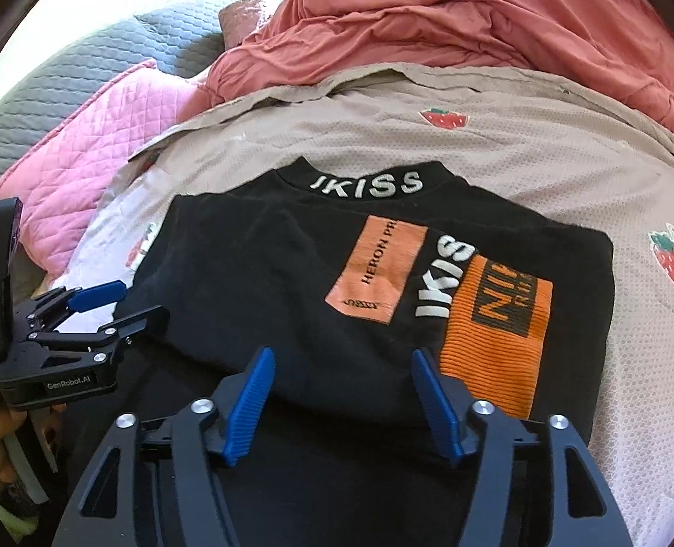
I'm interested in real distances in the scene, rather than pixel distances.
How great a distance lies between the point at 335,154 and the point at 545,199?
7.91 inches

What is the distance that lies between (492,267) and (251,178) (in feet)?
0.860

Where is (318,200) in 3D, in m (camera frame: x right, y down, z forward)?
(-0.015, -0.059, 0.218)

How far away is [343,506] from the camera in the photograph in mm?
92

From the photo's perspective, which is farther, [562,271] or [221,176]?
[221,176]

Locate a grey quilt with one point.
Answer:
[74, 67]

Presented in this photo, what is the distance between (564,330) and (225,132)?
20.72 inches

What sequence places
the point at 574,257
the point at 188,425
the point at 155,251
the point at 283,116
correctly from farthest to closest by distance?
1. the point at 283,116
2. the point at 155,251
3. the point at 574,257
4. the point at 188,425

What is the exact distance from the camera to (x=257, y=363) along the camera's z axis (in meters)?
0.100

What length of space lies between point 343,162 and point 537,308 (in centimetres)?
21.2

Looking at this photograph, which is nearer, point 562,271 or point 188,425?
point 188,425

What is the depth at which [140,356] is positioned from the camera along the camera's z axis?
167mm

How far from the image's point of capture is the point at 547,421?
5.7 centimetres

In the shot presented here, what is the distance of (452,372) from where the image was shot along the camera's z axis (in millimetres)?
113

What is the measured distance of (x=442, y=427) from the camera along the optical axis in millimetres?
71

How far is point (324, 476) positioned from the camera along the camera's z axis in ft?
0.337

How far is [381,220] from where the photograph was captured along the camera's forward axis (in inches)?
6.96

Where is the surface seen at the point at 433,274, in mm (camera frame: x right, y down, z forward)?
(52, 0, 143)
